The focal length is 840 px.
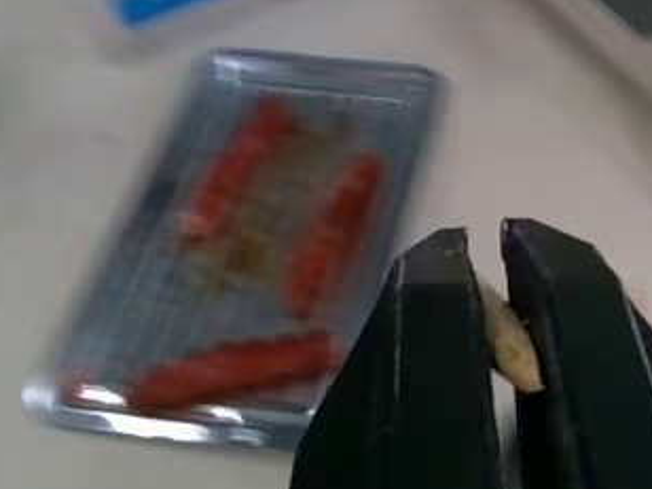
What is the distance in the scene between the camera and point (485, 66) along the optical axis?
466 millimetres

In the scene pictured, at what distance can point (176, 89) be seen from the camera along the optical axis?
1.619 feet

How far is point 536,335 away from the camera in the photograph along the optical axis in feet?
0.245

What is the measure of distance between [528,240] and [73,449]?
1.043 feet

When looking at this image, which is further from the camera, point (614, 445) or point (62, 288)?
point (62, 288)

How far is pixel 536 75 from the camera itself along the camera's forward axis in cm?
45.5

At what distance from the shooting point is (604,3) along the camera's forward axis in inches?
16.06

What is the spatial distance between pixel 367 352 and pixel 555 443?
0.018 m

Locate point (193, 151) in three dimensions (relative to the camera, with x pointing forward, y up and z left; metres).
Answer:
(0.443, 0.049, 0.067)

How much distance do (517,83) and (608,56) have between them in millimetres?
57

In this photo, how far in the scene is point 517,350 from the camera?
0.241 feet

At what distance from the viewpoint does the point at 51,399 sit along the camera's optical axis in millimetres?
373

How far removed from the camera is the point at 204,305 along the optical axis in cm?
38.7

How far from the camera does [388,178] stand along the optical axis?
413 mm

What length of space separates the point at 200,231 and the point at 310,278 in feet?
0.208

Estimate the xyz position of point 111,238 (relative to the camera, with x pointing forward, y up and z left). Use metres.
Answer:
(0.432, 0.004, 0.104)

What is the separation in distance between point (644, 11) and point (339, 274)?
0.638 feet

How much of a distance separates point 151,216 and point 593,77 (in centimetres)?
24.8

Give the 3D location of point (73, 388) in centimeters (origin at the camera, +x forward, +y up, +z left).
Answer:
(37.4, -6.0, 10.4)
